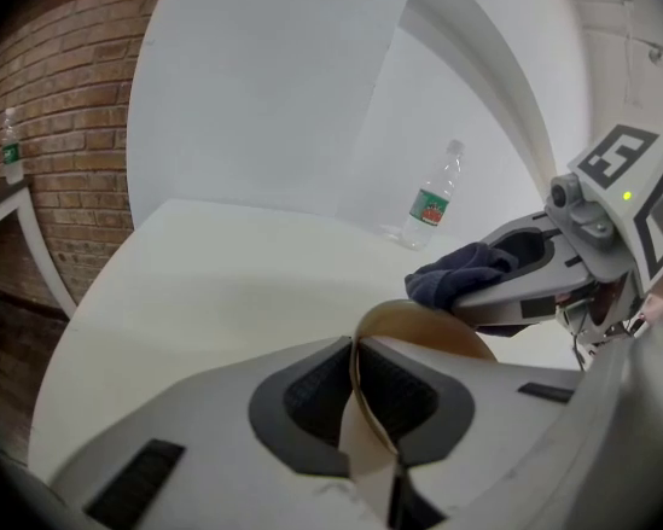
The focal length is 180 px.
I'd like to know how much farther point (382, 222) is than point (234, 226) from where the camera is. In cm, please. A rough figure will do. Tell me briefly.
21 centimetres.
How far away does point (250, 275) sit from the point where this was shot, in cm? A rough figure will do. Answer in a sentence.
It's 20 centimetres away.
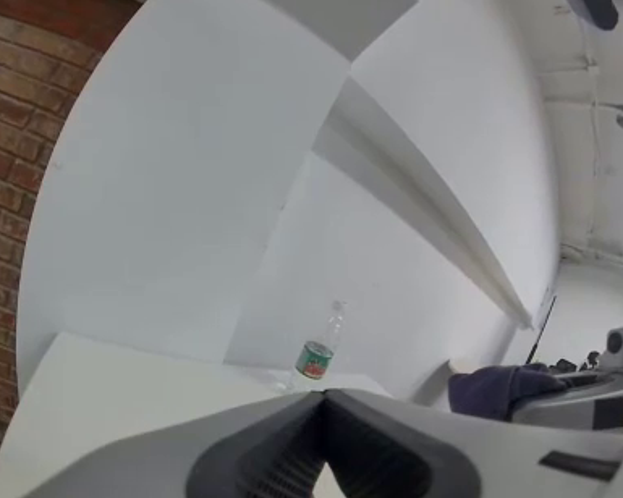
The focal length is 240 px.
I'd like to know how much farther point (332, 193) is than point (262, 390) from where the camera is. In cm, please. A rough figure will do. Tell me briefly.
18 centimetres.
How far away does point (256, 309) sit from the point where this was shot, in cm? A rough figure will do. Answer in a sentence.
It's 55 centimetres away.
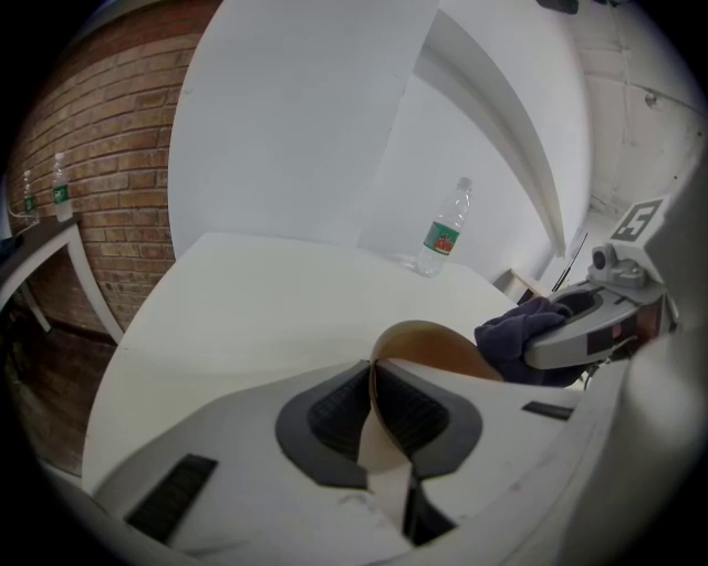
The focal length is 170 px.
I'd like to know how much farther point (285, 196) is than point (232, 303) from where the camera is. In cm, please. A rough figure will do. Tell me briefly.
13 centimetres.
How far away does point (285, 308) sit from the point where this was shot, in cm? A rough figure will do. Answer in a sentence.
It's 20 centimetres away.
